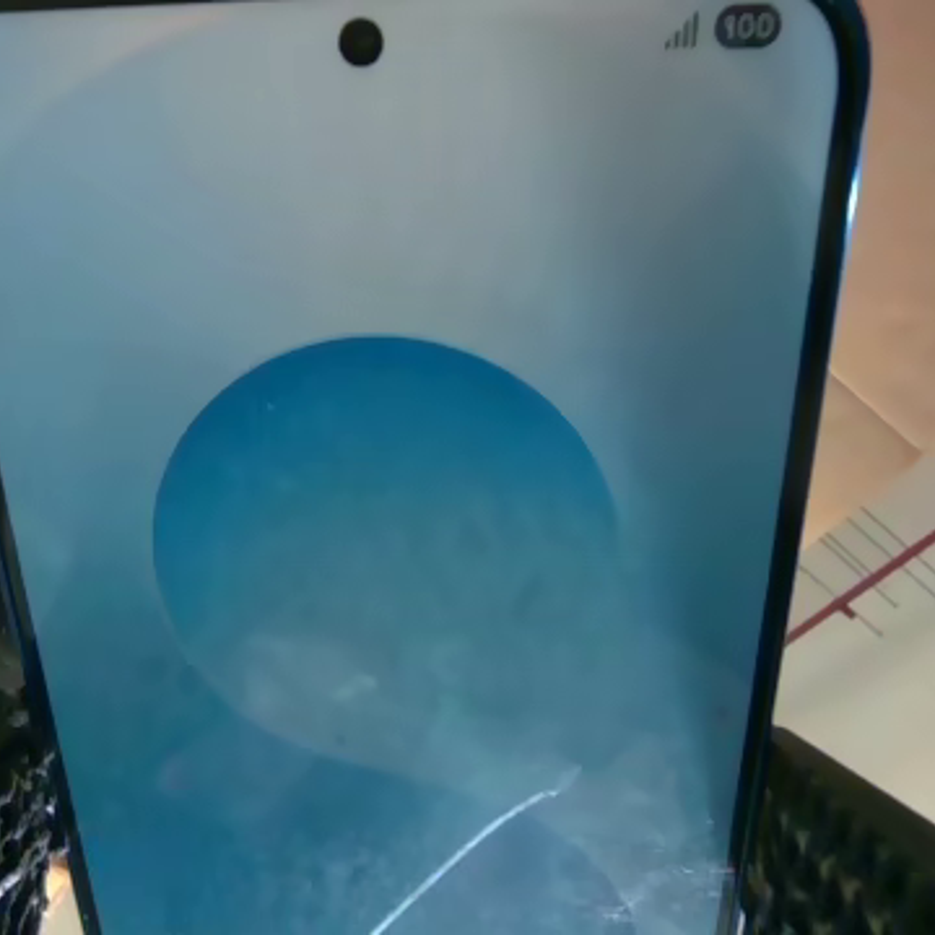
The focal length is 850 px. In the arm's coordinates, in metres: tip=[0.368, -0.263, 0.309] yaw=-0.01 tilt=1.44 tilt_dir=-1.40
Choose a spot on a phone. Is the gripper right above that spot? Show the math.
Phone: at (383, 520)
Where the gripper would land: (392, 767)
Gap right in the image ≈ 0.024 m
Gap up in the image ≈ 0.006 m
Image right, in the arm's axes = (cos(yaw), sin(yaw)) = (cos(-0.01), sin(-0.01)) = (1.000, -0.010)
Image up, in the arm's axes = (-sin(yaw), cos(yaw)) = (0.010, 1.000)
Move = gap right · image right + gap up · image up = 0.024 · (1.000, -0.010) + 0.006 · (0.010, 1.000) = (0.024, 0.006) m
Target = tip + move = (0.368, -0.263) + (0.024, 0.006) = (0.392, -0.257) m
Distance to move = √(0.024² + 0.006²) = 0.025 m
Lined up (within 0.02 m)? 0.025 ≥ 0.02, so no
